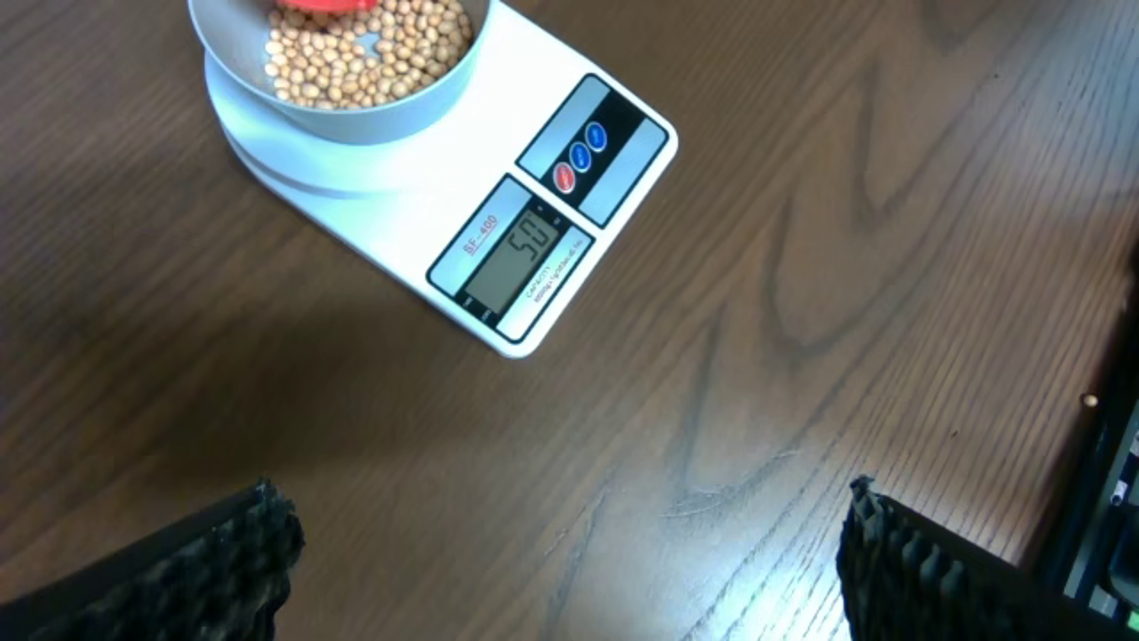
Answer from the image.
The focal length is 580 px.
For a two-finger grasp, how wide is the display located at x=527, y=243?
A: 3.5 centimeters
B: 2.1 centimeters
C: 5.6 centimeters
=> B
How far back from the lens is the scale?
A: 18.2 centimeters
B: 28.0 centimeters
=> B
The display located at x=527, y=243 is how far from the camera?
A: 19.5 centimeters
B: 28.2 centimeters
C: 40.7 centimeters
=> B
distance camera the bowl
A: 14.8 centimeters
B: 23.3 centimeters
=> B
